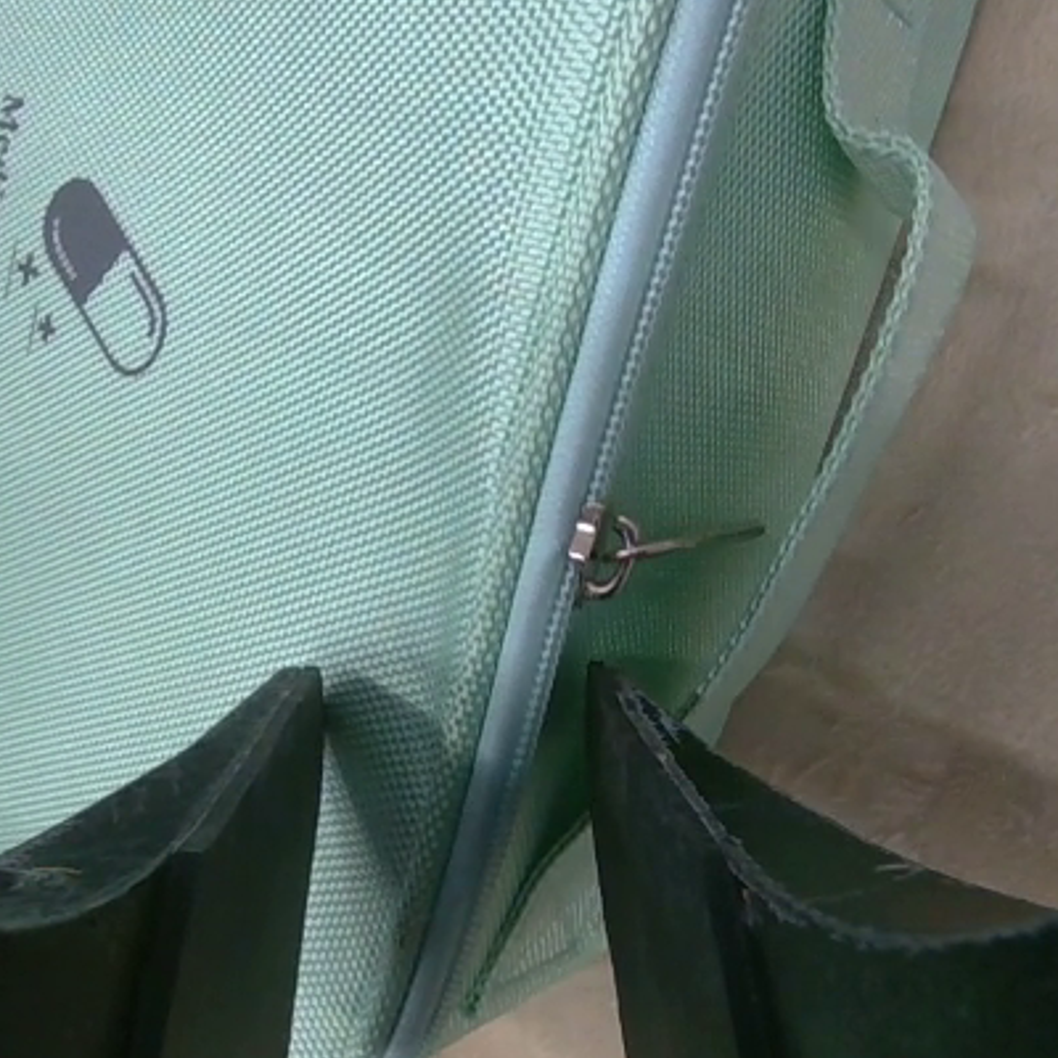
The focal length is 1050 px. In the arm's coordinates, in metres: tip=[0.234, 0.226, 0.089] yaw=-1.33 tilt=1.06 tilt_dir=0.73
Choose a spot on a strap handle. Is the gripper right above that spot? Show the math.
Strap handle: at (874, 30)
Going straight down, the gripper lands at: (452, 689)
Gap right in the picture ~ 0.052 m
Gap up in the picture ~ 0.088 m
Picture right, in the arm's axes = (cos(yaw), sin(yaw)) = (cos(-1.33), sin(-1.33)) = (0.238, -0.971)
Picture up, in the arm's axes = (-sin(yaw), cos(yaw)) = (0.971, 0.238)
Move = gap right * picture right + gap up * picture up = 0.052 * (0.238, -0.971) + 0.088 * (0.971, 0.238) = (0.098, -0.030) m
Target = tip + move = (0.234, 0.226) + (0.098, -0.030) = (0.332, 0.196) m
Length of the move = sqrt(0.098**2 + (-0.030)**2) = 0.102 m
Lined up (within 0.02 m)? 0.102 >= 0.02, so no
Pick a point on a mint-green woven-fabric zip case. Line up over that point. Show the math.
Mint-green woven-fabric zip case: at (297, 268)
Going straight down, the gripper lands at: (452, 689)
Gap right in the picture ~ -0.013 m
Gap up in the picture ~ 0.059 m
Picture right, in the arm's axes = (cos(yaw), sin(yaw)) = (cos(-1.33), sin(-1.33)) = (0.238, -0.971)
Picture up, in the arm's axes = (-sin(yaw), cos(yaw)) = (0.971, 0.238)
Move = gap right * picture right + gap up * picture up = -0.013 * (0.238, -0.971) + 0.059 * (0.971, 0.238) = (0.054, 0.027) m
Target = tip + move = (0.234, 0.226) + (0.054, 0.027) = (0.288, 0.253) m
Length of the move = sqrt(0.054**2 + 0.027**2) = 0.060 m
Lined up before moving (within 0.02 m)? 0.060 >= 0.02, so no
